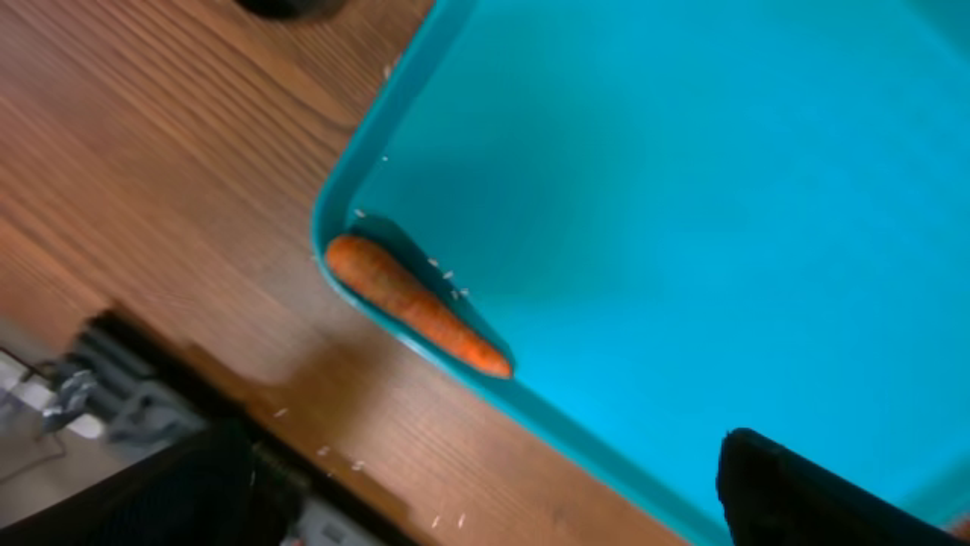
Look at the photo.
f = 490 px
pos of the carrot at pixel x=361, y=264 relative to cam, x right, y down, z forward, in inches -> (-2.6, -0.2, 10.3)
